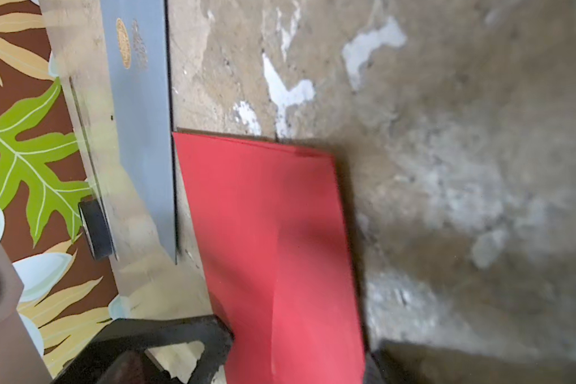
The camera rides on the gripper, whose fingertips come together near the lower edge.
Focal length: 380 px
Tell me the horizontal and vertical moves to align the end effector with the envelope @ (263, 194). [cm]

0.3 cm to the right; 2.5 cm up

Determine the axial distance between the fingertips and the envelope @ (263, 194). [cm]

Approx. 3.8 cm

